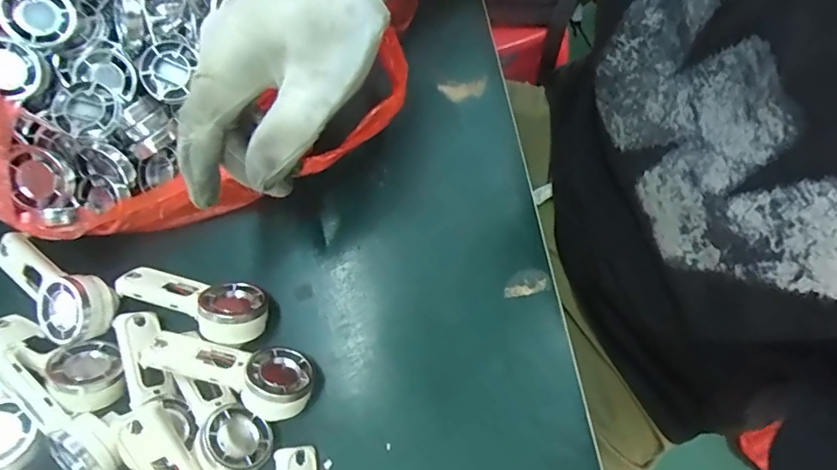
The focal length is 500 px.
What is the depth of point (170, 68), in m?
0.31
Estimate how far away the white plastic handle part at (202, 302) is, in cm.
30.3
